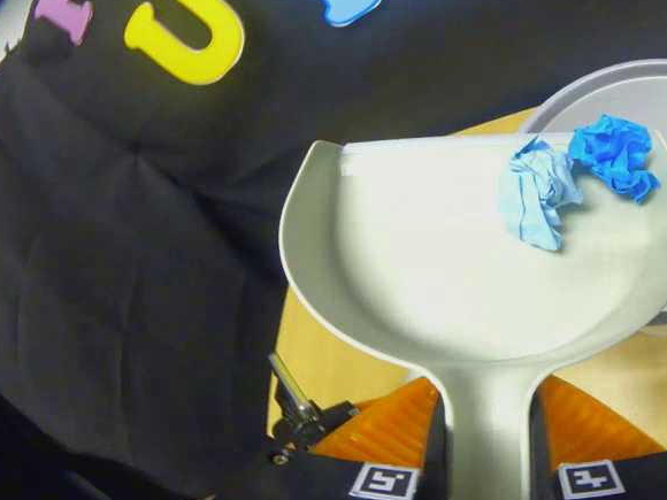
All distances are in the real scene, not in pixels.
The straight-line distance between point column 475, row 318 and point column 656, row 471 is 10.6 cm.
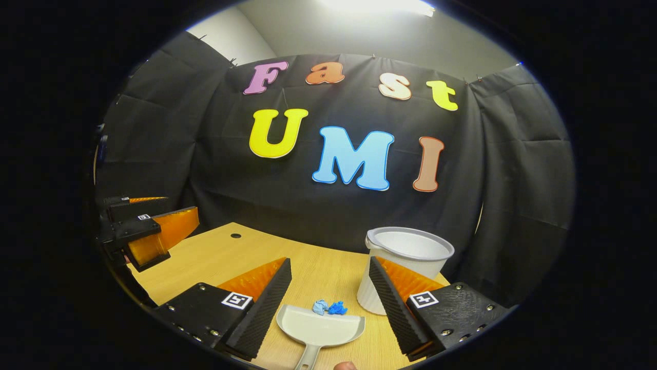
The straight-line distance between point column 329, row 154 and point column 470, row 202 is 77.4 cm.
